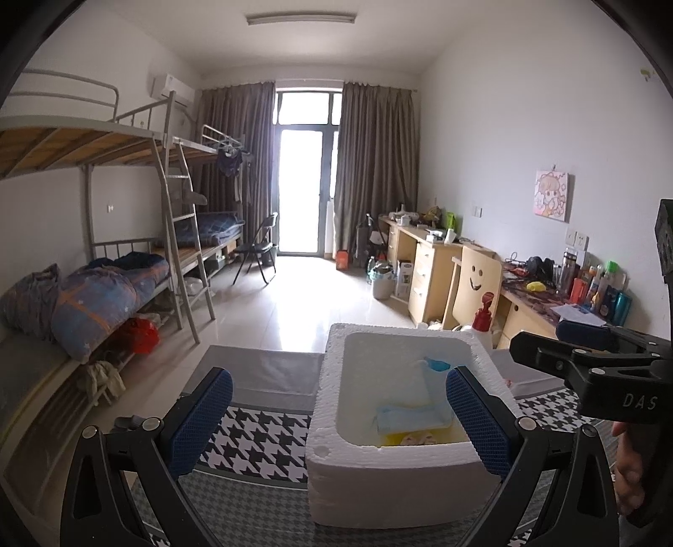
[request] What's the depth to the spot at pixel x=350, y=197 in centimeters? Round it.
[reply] 347cm
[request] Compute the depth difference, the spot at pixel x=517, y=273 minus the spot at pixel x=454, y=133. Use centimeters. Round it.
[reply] -106cm
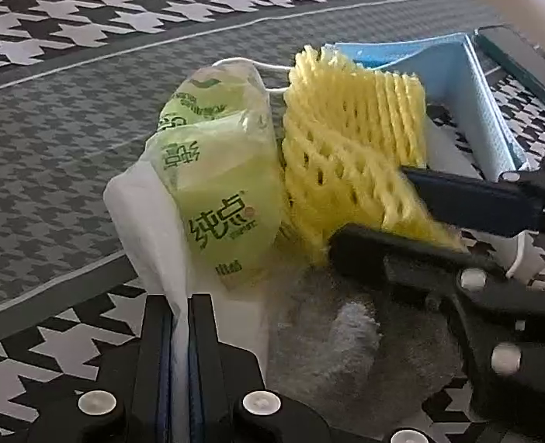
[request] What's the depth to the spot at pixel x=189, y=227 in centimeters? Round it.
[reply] 13cm
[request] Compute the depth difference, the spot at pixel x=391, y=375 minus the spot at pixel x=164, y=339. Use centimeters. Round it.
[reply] 4cm
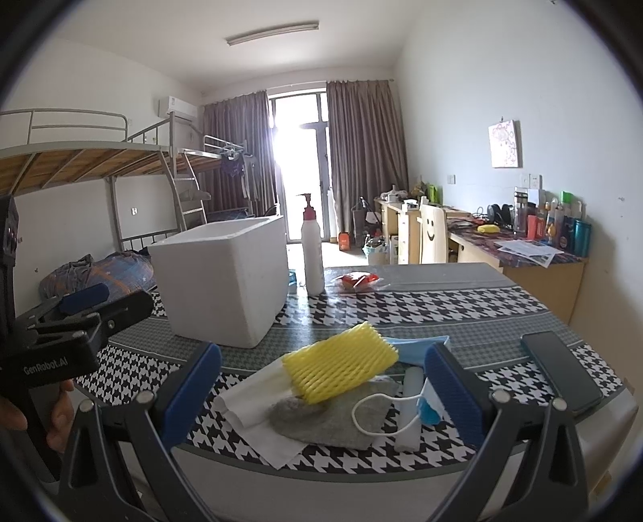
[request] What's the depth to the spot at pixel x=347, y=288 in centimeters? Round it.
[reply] 50cm
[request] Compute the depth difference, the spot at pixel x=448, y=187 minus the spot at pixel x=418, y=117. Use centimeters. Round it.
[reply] -40cm
